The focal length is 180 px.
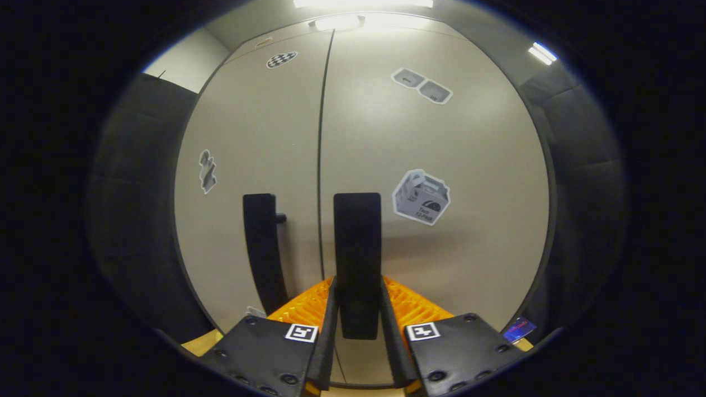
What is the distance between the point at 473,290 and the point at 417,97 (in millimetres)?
223

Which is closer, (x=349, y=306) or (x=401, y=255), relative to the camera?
(x=349, y=306)

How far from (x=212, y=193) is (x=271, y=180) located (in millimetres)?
90

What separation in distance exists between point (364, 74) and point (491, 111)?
0.143 metres

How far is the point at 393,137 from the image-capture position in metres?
0.141

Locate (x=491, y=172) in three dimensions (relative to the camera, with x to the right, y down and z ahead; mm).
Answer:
(127, -28, 129)

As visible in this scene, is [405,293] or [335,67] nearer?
[405,293]

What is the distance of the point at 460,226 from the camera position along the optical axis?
13.3cm

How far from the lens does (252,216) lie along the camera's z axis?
10.9cm

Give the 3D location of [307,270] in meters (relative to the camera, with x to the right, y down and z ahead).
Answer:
(-0.042, 0.074, 0.149)

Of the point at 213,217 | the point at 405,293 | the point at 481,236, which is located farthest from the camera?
the point at 213,217

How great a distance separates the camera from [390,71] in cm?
14.4

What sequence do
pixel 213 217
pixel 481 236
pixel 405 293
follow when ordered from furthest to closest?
1. pixel 213 217
2. pixel 481 236
3. pixel 405 293

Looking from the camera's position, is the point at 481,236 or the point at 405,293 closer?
the point at 405,293

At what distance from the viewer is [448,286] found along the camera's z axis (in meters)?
0.133

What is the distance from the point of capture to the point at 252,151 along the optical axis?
0.157m

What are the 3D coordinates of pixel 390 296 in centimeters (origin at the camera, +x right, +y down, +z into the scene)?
(2.5, 7.4, 10.3)

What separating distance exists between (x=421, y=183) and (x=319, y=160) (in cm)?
8.8

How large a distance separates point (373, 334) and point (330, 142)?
18.6cm

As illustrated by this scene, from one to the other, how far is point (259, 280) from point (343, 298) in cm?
6.5

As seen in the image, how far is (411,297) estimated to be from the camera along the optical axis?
0.095 m

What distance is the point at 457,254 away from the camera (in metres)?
0.132

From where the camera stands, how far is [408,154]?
0.139 metres
